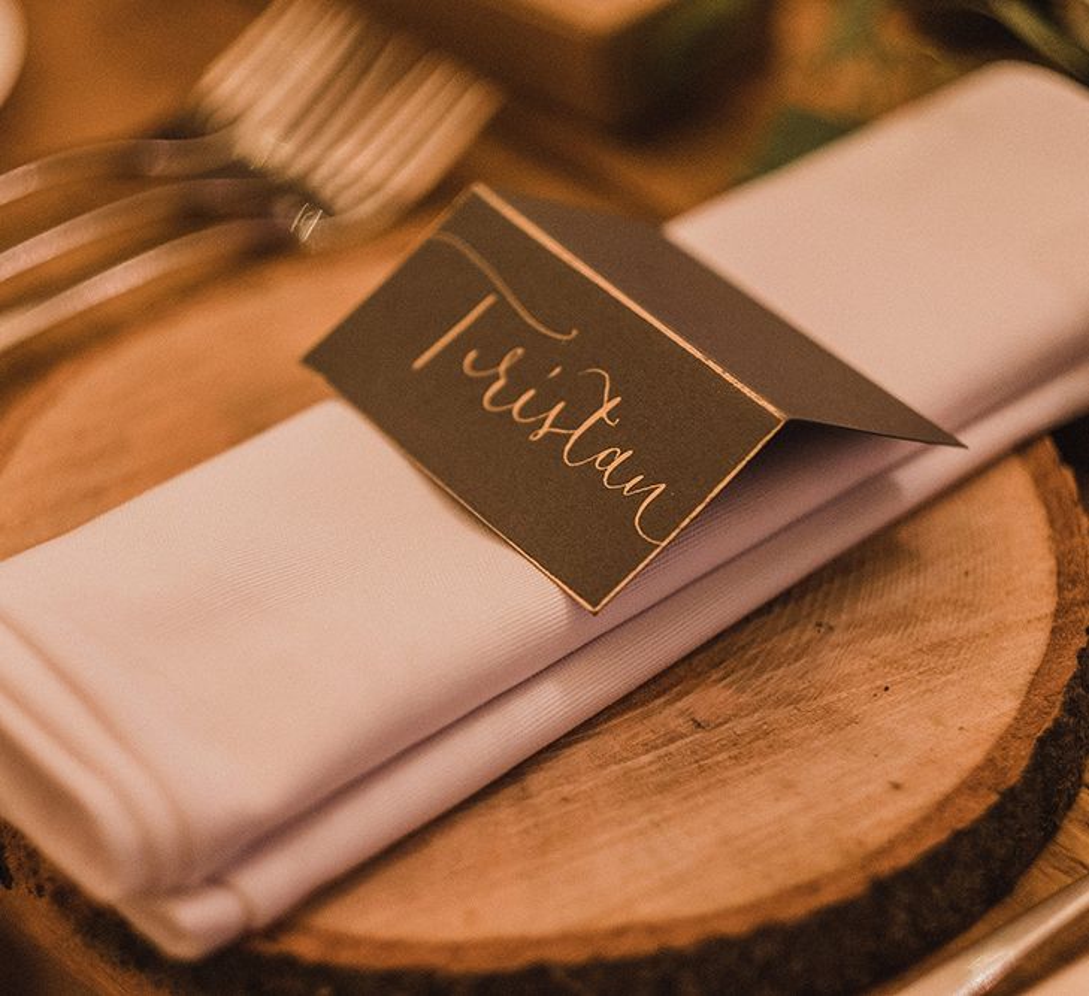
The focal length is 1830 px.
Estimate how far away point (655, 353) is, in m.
0.328
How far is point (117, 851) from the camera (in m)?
0.273
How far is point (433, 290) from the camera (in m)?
0.352
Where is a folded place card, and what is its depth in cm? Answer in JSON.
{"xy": [586, 380], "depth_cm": 33.0}
